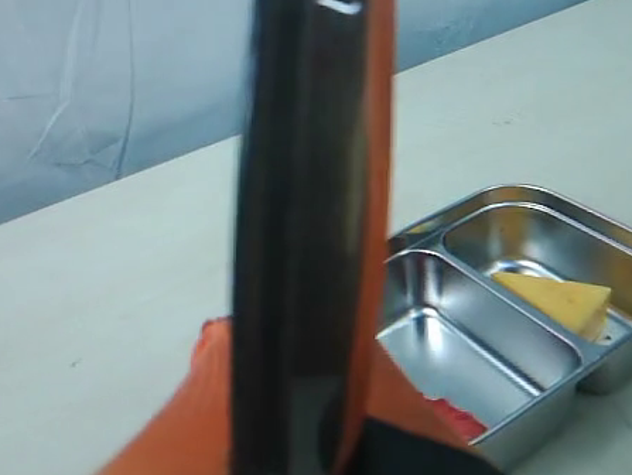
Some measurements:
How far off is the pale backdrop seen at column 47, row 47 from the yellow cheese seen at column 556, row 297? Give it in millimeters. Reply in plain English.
Between the yellow cheese seen at column 556, row 297 and the pale backdrop seen at column 47, row 47, the distance is 495 mm.

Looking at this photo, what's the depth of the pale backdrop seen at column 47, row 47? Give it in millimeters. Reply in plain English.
From the look of it, the pale backdrop seen at column 47, row 47 is 635 mm from the camera.

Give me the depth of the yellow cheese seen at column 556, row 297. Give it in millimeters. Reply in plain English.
In camera coordinates, the yellow cheese seen at column 556, row 297 has a depth of 425 mm.

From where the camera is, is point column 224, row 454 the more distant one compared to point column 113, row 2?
no

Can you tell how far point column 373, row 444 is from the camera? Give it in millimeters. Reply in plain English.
The depth of point column 373, row 444 is 80 mm.

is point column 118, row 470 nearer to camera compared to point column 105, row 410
yes

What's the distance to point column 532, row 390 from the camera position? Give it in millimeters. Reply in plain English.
Looking through the camera, point column 532, row 390 is about 414 mm away.

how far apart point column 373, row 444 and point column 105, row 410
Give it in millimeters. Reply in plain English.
Taking depth into account, point column 373, row 444 and point column 105, row 410 are 396 mm apart.

